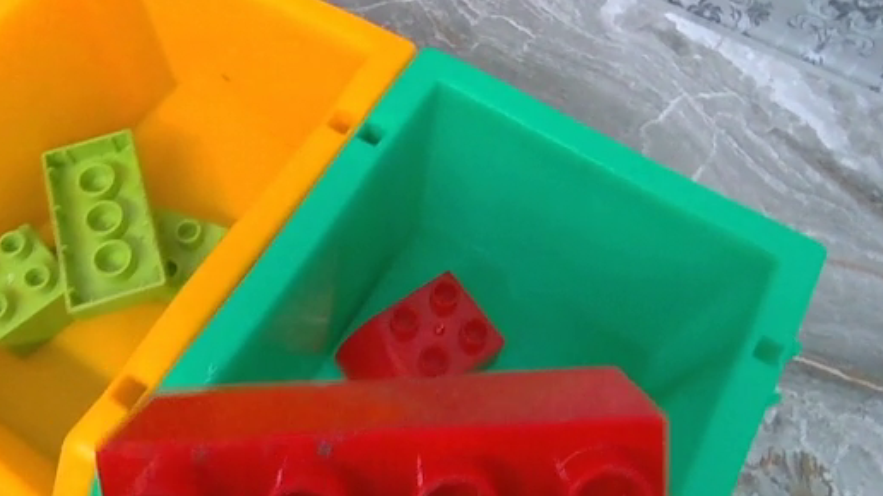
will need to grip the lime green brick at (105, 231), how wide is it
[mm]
32 mm
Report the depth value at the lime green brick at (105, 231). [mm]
223 mm
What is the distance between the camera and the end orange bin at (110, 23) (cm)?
23.1 cm
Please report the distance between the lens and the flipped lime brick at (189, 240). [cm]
23.7 cm
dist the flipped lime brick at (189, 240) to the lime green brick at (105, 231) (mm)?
28 mm
